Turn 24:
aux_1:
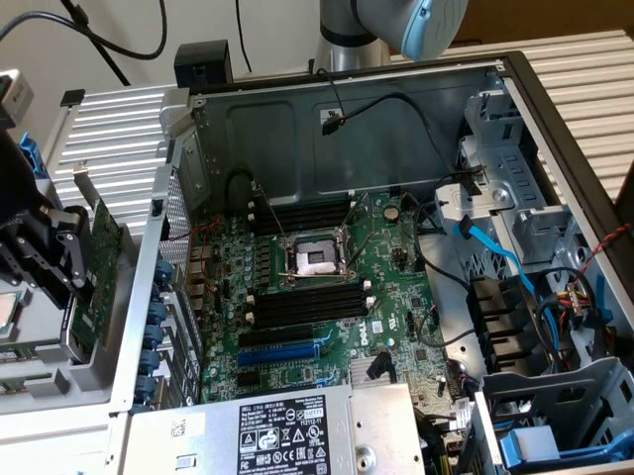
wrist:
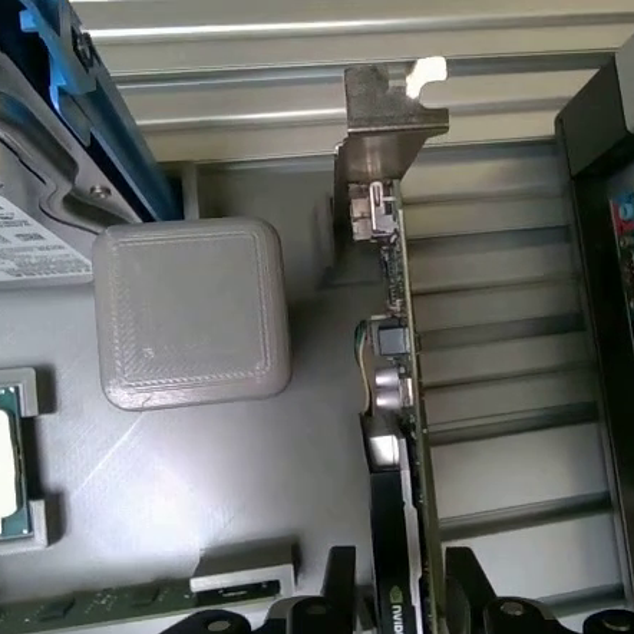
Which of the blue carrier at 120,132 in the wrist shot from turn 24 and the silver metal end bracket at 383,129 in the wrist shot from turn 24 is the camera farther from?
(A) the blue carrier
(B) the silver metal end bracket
A
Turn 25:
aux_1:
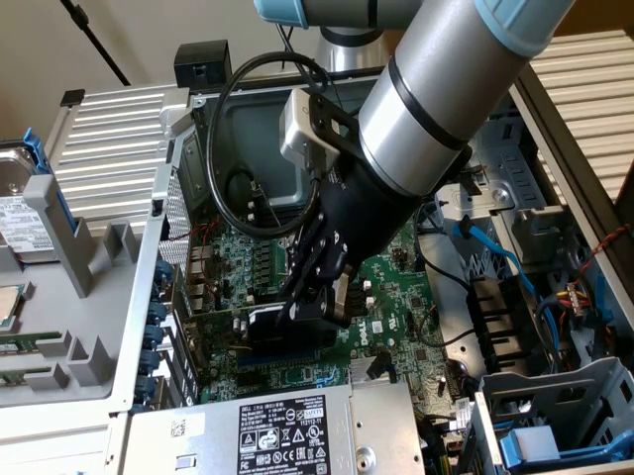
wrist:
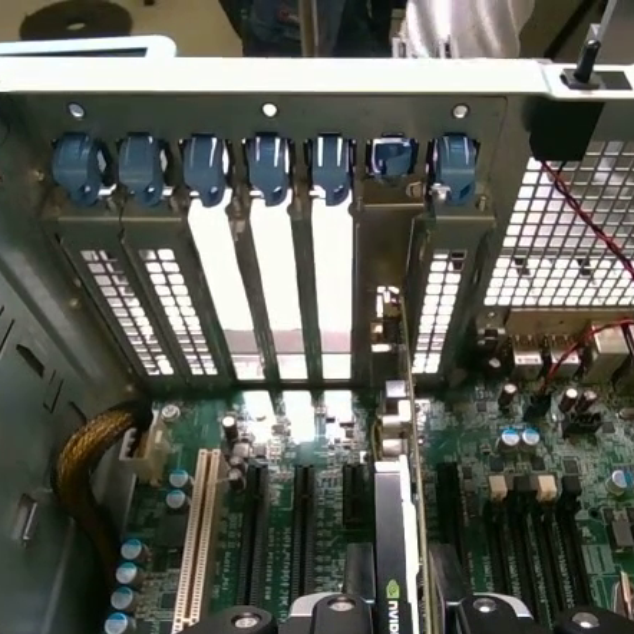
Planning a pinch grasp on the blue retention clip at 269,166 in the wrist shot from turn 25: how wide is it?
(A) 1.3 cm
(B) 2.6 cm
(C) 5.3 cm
A
